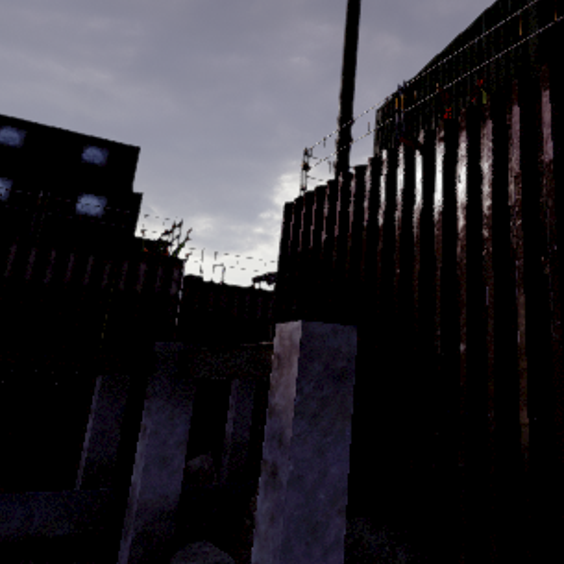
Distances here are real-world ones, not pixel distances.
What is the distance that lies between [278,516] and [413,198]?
494 centimetres

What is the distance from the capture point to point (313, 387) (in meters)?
5.74

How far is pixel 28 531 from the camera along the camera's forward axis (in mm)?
11313

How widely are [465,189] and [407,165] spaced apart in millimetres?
1628

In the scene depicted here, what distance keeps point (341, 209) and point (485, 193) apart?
3.75 m

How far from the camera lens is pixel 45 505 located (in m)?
11.4

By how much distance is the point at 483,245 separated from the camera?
722 centimetres

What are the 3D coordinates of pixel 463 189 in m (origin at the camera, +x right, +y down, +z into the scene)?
(2.44, -1.23, 7.49)

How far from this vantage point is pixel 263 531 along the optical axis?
5.85 meters

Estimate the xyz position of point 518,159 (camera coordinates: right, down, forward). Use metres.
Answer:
(2.85, -1.45, 6.57)

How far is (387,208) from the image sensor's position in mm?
9268

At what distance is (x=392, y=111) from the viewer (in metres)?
12.8

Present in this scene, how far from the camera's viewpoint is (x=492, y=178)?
22.9ft

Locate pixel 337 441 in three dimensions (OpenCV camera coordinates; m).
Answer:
(0.58, 1.42, 5.78)

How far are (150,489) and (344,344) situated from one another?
537 centimetres

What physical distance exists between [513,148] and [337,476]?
13.9 ft

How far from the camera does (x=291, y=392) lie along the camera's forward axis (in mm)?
5752

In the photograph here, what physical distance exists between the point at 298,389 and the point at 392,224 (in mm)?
4268
